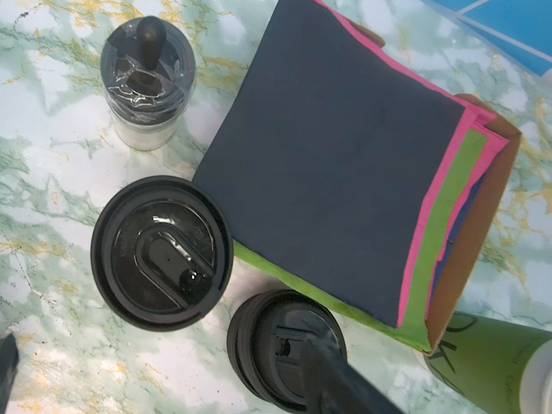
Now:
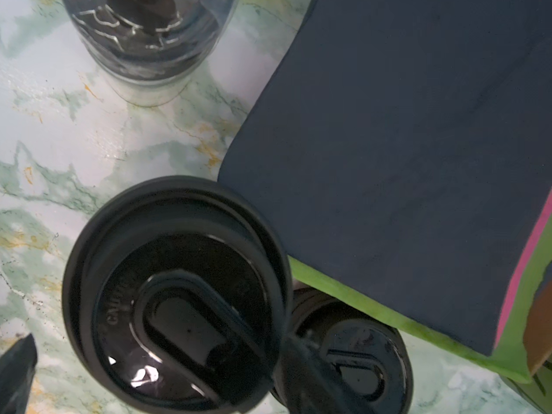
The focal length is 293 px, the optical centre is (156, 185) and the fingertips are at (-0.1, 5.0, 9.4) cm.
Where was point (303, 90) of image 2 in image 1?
[240, 134]
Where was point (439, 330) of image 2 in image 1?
[355, 305]
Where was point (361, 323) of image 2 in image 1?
[303, 307]
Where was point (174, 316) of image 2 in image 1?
[160, 251]
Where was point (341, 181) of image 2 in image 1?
[272, 194]
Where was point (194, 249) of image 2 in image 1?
[171, 210]
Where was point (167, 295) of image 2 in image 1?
[156, 236]
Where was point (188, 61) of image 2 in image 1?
[169, 113]
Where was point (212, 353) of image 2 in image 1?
[182, 275]
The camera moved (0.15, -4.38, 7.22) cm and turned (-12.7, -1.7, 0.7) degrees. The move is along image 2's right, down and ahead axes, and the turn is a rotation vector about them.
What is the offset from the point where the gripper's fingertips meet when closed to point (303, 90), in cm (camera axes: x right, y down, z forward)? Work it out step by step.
Match in image 1: (240, 134)
Lens distortion: small
With the camera's turn undone = (240, 134) rotated by (12.7, 1.7, -0.7) degrees = (254, 61)
Disparity in x = 254 - 303 = -49 px
Pixels from centre = 254 - 156 = 98 px
Depth = (focal length × move right - pixels from centre × move ahead) / disparity = (293 × 0.15 - 98 × 7.22) / (-49) = (43.95 - 707.56) / (-49) = -663.61 / (-49) = 13.5 cm
Right of the camera ≈ 6.8 cm
Down from the camera ≈ -4.1 cm
From the fingertips = (right, down, depth) - fingertips = (6.8, -4.1, 13.5) - (-0.1, 5.0, 9.4) = (6.9, -9.1, 4.1) cm
Between the fingers? no
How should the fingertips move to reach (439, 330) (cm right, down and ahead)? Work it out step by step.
Match in image 1: (355, 305)
Lens distortion: small
With the camera's turn undone = (355, 305) rotated by (12.7, 1.7, -0.7) degrees = (356, 234)
Disparity in y = 234 - 330 = -96 px
Pixels from centre = 234 - 185 = 49 px
Depth = (focal length × move down - pixels from centre × move ahead) / disparity = (293 × (-4.38) - 49 × 7.22) / (-96) = (-1283.34 - 353.78) / (-96) = -1637.12 / (-96) = 17.1 cm
Right of the camera ≈ 16.5 cm
Down from the camera ≈ 8.0 cm
From the fingertips = (right, down, depth) - fingertips = (16.5, 8.0, 17.1) - (-0.1, 5.0, 9.4) = (16.6, 3.0, 7.7) cm
Between the fingers? no
